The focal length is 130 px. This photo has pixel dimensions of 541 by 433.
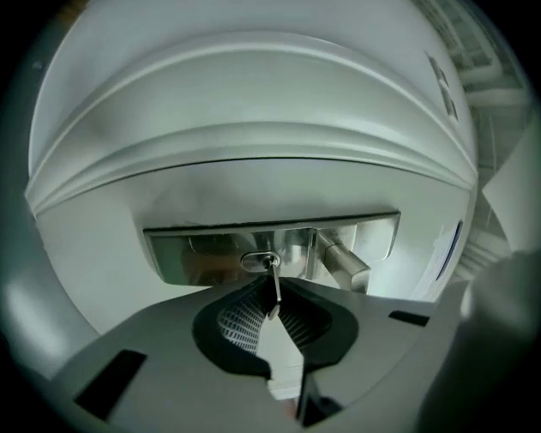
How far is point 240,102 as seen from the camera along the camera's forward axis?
3.18 inches

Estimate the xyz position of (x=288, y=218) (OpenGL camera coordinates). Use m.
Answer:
(0.018, -0.002, -0.127)

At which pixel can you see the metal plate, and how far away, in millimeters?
(201,252), 114 millimeters

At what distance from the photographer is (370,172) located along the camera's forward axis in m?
0.128

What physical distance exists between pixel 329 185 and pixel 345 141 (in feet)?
0.162

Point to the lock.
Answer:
(260, 261)

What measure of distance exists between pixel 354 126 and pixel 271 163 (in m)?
0.095

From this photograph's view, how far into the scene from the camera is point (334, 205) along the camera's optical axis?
13.3 cm

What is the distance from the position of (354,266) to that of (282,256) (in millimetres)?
70

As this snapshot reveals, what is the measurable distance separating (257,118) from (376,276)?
0.305 m

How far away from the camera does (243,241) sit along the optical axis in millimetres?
115

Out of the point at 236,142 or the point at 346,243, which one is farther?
the point at 346,243

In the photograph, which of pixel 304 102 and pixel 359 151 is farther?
pixel 359 151

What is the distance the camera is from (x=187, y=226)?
115mm

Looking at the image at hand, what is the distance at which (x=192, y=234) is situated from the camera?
109 mm

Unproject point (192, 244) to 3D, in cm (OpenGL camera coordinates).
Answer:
(-7.4, -2.7, -11.1)

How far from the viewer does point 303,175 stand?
120 millimetres

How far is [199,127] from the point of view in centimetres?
8.8

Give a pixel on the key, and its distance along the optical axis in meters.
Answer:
[274, 311], 0.094 meters
